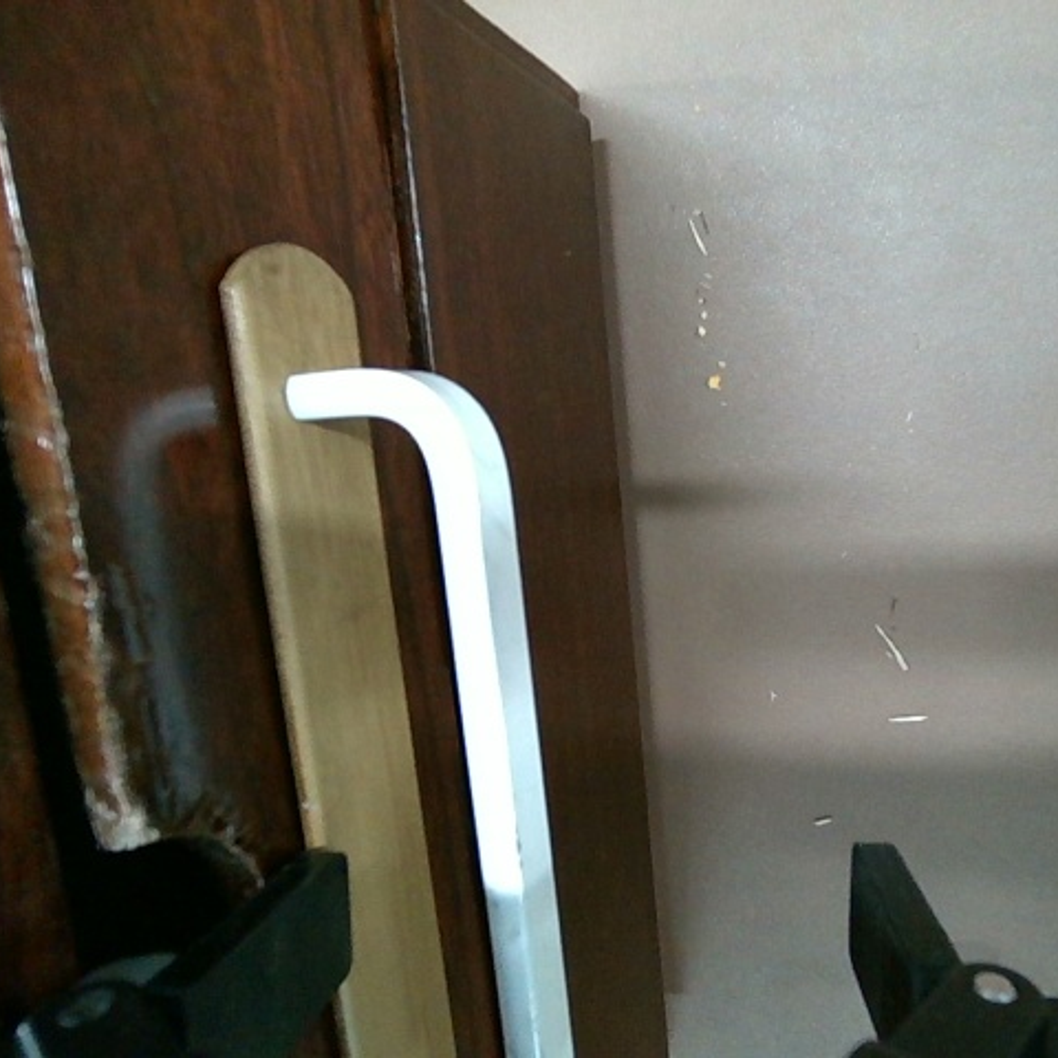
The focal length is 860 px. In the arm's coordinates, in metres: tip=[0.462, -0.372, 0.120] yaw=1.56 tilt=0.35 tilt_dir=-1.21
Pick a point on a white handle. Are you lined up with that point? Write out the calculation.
White handle: pixel (459, 441)
Where the gripper would land: (601, 861)
Error right in the picture ≈ -0.009 m
Error up in the picture ≈ 0.083 m
Picture right, in the arm's axes = (cos(yaw), sin(yaw)) = (cos(1.56), sin(1.56)) = (0.011, 1.000)
Picture up, in the arm's axes = (-sin(yaw), cos(yaw)) = (-1.000, 0.011)
Move = error right · picture right + error up · picture up = -0.009 · (0.011, 1.000) + 0.083 · (-1.000, 0.011) = (-0.083, -0.008) m
Goal = tip + move = (0.462, -0.372) + (-0.083, -0.008) = (0.379, -0.380) m
Length of the move = √((-0.083)² + (-0.008)²) = 0.083 m
Lined up (within 0.02 m)? 0.083 ≥ 0.02, so no
